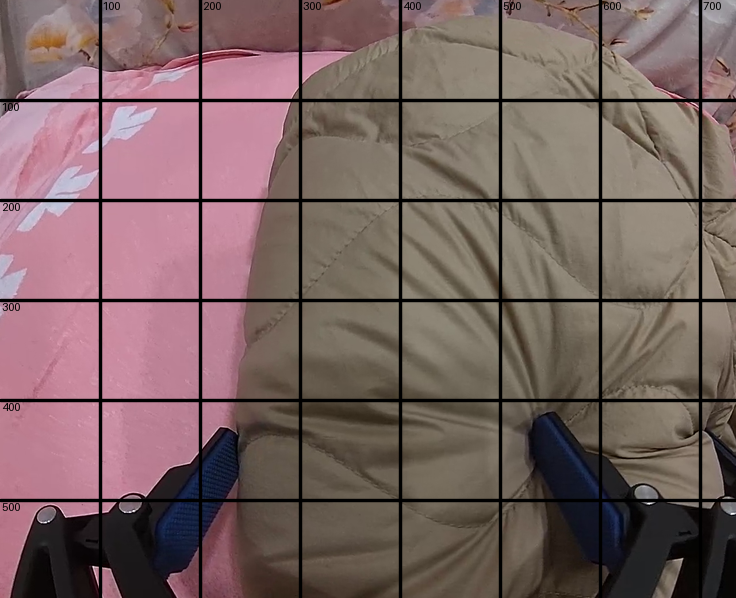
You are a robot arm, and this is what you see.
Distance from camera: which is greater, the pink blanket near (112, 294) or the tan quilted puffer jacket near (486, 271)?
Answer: pink blanket
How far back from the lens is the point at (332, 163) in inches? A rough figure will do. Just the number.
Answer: 5
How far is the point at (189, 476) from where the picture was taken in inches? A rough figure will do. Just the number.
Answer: 3
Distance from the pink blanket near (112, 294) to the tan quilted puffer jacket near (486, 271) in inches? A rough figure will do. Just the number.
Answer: 9
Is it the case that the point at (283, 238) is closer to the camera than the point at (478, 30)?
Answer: Yes.
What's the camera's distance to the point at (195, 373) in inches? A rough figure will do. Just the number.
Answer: 6
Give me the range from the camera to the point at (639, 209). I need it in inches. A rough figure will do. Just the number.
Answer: 4
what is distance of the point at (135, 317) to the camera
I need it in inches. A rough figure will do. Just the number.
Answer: 7
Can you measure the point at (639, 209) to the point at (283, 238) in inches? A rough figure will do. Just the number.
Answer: 5
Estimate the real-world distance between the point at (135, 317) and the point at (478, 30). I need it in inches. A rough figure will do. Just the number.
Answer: 10
